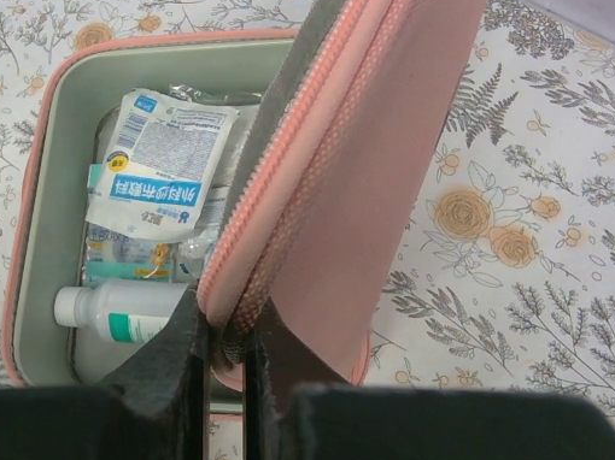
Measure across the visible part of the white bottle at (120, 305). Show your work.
Real span: about 4.3 cm
Edge pixels: (118, 341), (122, 280)
Span in the image = sqrt((122 - 118)^2 + (341 - 280)^2) = 61 px
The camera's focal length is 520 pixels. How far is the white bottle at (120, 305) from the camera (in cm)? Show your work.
Depth = focal length * real span / span in the image = 520 * 4.3 / 61 = 36.7 cm
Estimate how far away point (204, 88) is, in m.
0.407
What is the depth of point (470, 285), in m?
0.368
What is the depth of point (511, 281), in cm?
36.5
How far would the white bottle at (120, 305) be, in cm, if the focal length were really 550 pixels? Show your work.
Depth = focal length * real span / span in the image = 550 * 4.3 / 61 = 38.8 cm
